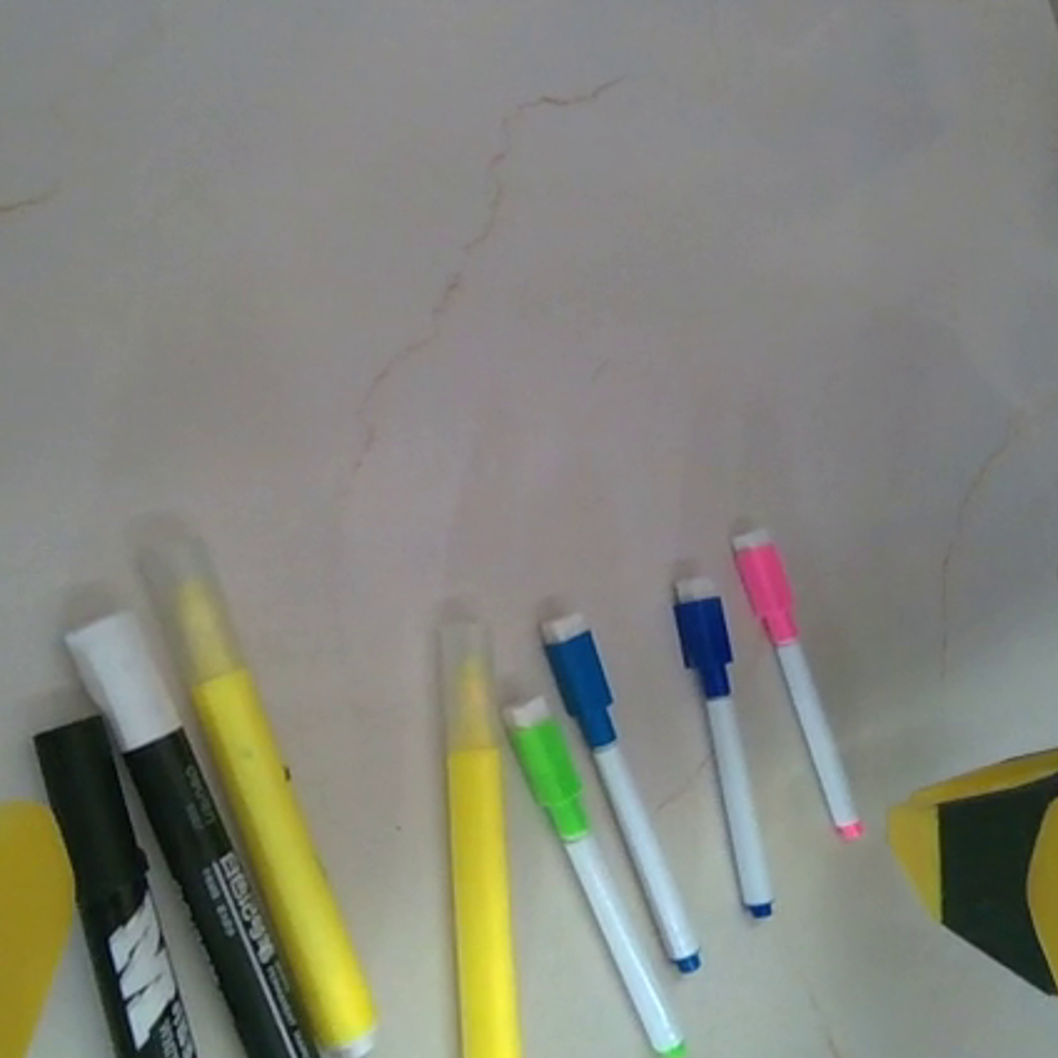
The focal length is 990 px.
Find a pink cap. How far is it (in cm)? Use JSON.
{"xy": [762, 567], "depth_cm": 35.7}
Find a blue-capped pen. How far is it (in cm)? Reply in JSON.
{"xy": [699, 617], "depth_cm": 33.1}
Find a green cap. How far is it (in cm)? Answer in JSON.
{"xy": [535, 729], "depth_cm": 28.5}
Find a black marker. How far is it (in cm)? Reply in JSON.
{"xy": [118, 672], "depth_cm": 22.7}
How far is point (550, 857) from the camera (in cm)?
28.9
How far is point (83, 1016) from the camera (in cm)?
21.6
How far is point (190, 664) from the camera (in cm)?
24.1
